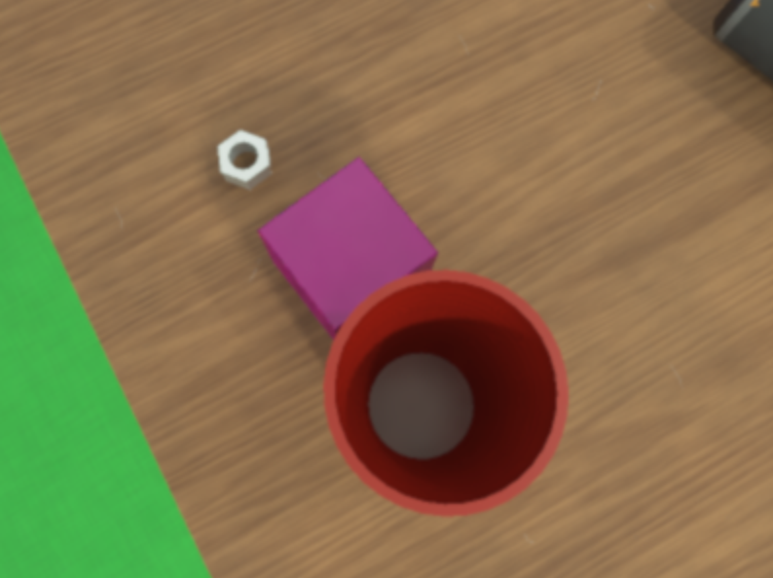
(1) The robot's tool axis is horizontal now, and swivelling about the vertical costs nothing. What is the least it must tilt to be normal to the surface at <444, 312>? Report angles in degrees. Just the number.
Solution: 7
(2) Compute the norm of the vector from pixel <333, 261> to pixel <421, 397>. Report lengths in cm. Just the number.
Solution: 6.8
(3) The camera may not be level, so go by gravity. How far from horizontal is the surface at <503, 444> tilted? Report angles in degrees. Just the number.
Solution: 83
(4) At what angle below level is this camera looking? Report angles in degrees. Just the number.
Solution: 77
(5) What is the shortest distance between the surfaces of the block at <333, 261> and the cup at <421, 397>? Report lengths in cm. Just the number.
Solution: 0.9
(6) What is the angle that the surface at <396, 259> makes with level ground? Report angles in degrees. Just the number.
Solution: 0
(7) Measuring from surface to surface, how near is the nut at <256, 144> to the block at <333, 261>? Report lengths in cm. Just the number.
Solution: 3.1
